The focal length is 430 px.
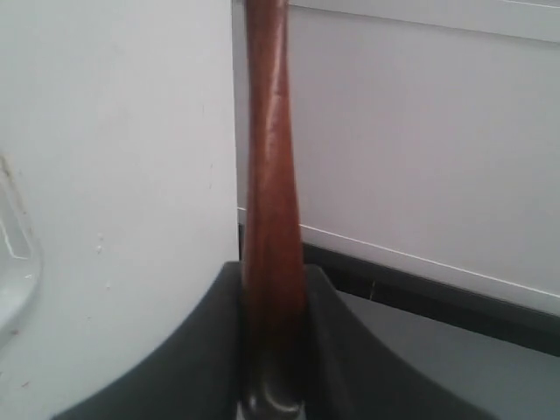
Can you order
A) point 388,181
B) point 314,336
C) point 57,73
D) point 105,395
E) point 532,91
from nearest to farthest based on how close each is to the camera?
point 105,395 < point 314,336 < point 57,73 < point 532,91 < point 388,181

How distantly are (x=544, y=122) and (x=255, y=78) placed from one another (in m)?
0.798

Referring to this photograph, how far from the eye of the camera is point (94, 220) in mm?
311

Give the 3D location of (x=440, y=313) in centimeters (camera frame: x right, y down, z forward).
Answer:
(38.3, 29.2, 103.2)

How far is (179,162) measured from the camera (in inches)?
16.10

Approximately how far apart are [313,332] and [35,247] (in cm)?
23.5

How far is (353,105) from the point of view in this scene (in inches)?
33.64

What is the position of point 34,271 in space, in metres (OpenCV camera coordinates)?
(-0.150, 0.050, 0.267)

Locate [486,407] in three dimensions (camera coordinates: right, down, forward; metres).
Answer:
(0.413, 0.431, 0.865)

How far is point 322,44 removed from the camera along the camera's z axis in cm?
80.7

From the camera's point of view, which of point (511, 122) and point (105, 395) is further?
point (511, 122)

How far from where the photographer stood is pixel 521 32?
67.7 centimetres

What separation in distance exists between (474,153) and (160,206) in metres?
0.646

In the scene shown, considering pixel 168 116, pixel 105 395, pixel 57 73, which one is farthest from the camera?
pixel 168 116

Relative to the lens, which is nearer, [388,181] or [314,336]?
[314,336]

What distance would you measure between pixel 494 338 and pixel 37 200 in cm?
101.5

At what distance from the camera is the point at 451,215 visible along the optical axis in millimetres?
912

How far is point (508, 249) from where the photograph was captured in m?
0.906

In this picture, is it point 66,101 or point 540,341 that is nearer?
point 66,101

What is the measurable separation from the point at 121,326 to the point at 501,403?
0.827 metres

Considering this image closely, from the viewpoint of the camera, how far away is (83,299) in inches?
12.37

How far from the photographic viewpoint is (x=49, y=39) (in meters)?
0.251

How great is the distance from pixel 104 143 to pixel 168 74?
93 mm
